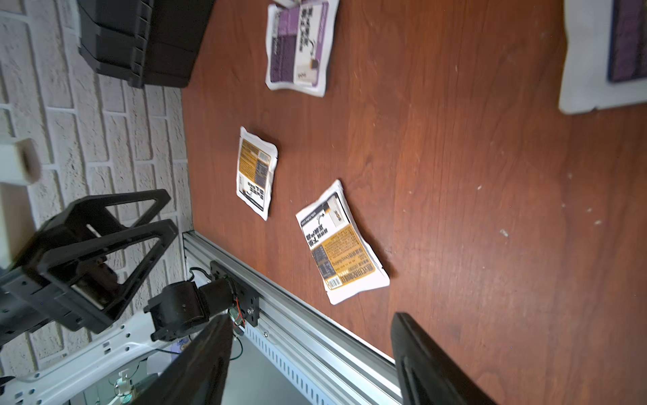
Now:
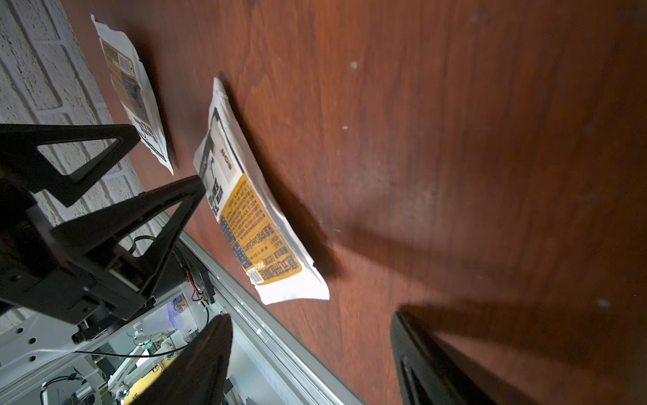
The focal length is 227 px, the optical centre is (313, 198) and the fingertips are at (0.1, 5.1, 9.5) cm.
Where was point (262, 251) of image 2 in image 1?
[350, 263]
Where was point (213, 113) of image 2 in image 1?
[332, 193]
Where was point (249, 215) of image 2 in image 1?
[347, 243]
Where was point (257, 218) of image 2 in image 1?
[353, 245]
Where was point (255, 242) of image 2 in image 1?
[346, 258]
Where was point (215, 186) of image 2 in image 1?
[318, 228]
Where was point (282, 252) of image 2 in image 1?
[365, 262]
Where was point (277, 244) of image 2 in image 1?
[362, 258]
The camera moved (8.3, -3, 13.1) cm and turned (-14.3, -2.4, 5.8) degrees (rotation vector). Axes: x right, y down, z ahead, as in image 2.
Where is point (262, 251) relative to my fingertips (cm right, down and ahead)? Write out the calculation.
Match in image 1: (350, 263)
Lens distortion: small
With the camera's turn undone = (350, 263) rotated by (14.3, 2.4, -5.8) degrees = (362, 201)
Shift in x = 362 - 262 = 100 px
Pixels from centre = 362 - 313 = 49 px
Depth = (focal length · move right - pixels from centre · move ahead) / shift = (227 · 8.3 - 49 · 13.1) / 100 = (1884.1 - 641.9) / 100 = 1242.2 / 100 = 12.4 cm
Right of the camera ≈ -2.8 cm
Down from the camera ≈ 2.7 cm
From the fingertips = (right, down, depth) - fingertips = (-2.8, 2.7, 12.4) - (0.1, 5.1, 9.5) = (-2.9, -2.4, 2.9) cm
Between the fingers? no
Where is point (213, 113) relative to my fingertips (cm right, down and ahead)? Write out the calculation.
Match in image 1: (332, 193)
Lens distortion: small
With the camera's turn undone = (332, 193) rotated by (14.3, 2.4, -5.8) degrees = (339, 132)
Shift in x = 339 - 213 = 126 px
Pixels from centre = 339 - 313 = 26 px
Depth = (focal length · move right - pixels from centre · move ahead) / shift = (227 · 8.3 - 26 · 13.1) / 126 = (1884.1 - 340.6) / 126 = 1543.5 / 126 = 12.2 cm
Right of the camera ≈ -5.3 cm
Down from the camera ≈ -4.3 cm
From the fingertips = (right, down, depth) - fingertips = (-5.3, -4.3, 12.2) - (0.1, 5.1, 9.5) = (-5.4, -9.4, 2.7) cm
Between the fingers? no
